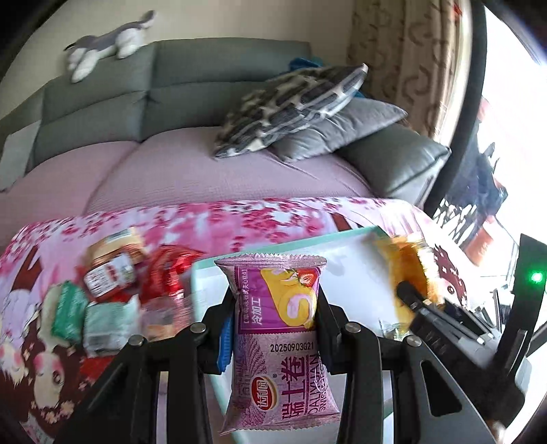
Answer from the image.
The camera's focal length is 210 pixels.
how far away is the surface at (x=291, y=393) from the camera in this shot
Reply in plain English. The distance from the camera to the surface at (x=291, y=393) is 7.3 centimeters.
Judge whether the surface at (x=413, y=279) lies more than 35 centimeters away from the camera. Return a boolean. False
Does the surface at (x=330, y=216) or the surface at (x=398, y=197) sit farther from the camera? Reply in plain English. Depth comparison of the surface at (x=330, y=216) and the surface at (x=398, y=197): the farther is the surface at (x=398, y=197).
